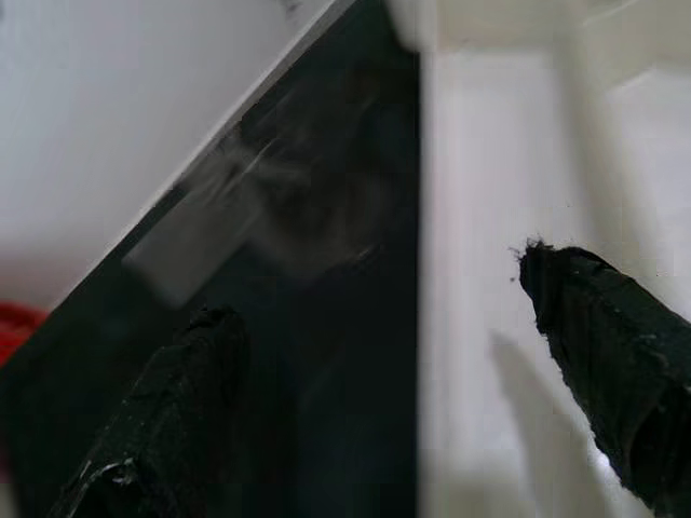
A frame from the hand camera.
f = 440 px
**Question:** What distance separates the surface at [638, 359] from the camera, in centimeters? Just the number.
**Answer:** 6.5

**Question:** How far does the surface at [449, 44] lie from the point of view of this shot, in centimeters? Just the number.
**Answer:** 23.9

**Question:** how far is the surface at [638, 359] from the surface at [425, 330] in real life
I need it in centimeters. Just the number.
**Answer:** 9.3

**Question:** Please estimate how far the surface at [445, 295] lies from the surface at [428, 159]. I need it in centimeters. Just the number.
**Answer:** 7.0

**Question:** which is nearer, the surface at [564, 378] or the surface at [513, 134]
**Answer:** surface at [564, 378]

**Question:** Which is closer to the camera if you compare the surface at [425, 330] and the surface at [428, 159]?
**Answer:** surface at [425, 330]

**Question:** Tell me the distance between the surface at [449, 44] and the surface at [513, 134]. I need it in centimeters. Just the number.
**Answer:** 7.7

